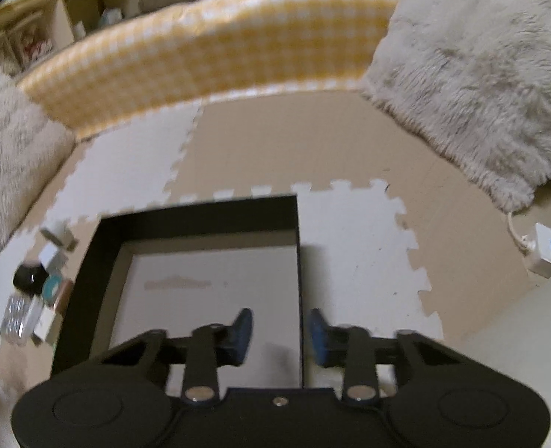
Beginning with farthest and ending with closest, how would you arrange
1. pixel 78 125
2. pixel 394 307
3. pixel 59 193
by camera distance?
1. pixel 78 125
2. pixel 59 193
3. pixel 394 307

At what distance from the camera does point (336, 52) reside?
439mm

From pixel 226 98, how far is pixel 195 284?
1.382ft

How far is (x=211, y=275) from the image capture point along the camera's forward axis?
0.263m

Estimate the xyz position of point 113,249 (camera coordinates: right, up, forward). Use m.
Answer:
(-0.181, -0.025, 0.268)

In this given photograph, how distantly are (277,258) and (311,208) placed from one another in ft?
0.250

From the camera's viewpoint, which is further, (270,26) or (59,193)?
(59,193)

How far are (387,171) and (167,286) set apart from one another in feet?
0.977

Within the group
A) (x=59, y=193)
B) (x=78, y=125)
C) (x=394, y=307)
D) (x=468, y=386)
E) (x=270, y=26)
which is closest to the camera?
(x=468, y=386)

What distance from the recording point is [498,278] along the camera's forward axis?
0.711 feet

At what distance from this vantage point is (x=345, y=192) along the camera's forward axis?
317mm

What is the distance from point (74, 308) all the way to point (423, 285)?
0.330 metres

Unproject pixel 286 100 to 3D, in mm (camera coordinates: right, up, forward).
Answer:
(20, 239, 493)

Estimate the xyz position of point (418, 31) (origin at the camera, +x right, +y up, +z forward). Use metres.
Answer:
(0.204, 0.289, 0.291)

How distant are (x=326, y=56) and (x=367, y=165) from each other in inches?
10.42

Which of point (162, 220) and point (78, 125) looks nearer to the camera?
point (162, 220)

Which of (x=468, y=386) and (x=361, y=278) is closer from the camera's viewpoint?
(x=468, y=386)

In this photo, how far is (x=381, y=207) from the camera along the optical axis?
0.296 metres

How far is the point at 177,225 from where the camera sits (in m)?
0.262

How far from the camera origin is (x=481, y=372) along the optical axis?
5.0 cm

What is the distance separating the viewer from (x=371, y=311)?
222mm

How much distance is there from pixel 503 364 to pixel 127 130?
738 millimetres

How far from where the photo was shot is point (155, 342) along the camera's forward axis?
0.259 ft
